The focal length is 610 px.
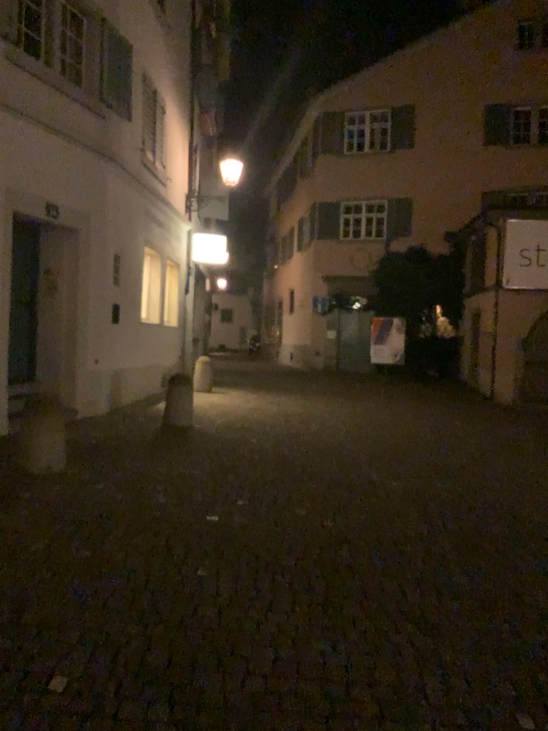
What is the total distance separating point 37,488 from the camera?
468 cm

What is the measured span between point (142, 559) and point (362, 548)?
56.8 inches

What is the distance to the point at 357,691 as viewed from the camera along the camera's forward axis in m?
2.50

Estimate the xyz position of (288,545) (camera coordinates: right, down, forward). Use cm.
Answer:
(10, 123, 402)

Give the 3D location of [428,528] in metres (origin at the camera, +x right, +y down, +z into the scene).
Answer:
(1.15, 1.27, 4.55)

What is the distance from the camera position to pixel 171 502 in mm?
4633

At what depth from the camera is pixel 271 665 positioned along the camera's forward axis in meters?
2.63

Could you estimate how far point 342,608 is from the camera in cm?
320

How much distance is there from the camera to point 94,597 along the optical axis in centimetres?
310

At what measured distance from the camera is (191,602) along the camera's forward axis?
3127mm

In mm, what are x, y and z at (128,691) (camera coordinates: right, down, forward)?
(-561, 1295, 2387)

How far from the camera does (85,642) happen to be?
2.69 metres

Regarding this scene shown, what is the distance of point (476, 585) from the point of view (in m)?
3.62

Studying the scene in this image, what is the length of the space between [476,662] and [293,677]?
87 cm
